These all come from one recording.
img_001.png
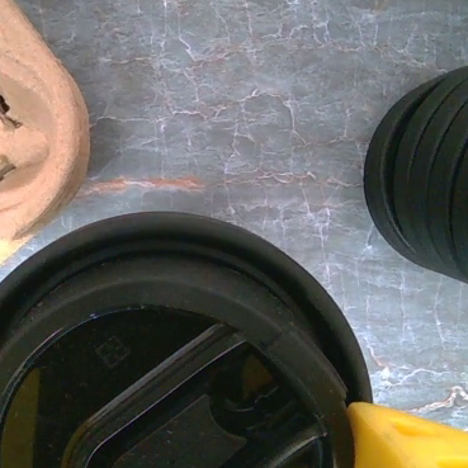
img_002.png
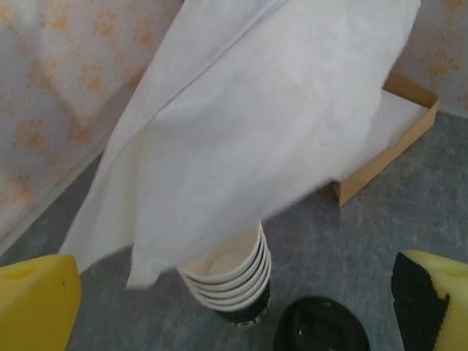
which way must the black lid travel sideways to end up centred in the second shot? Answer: left
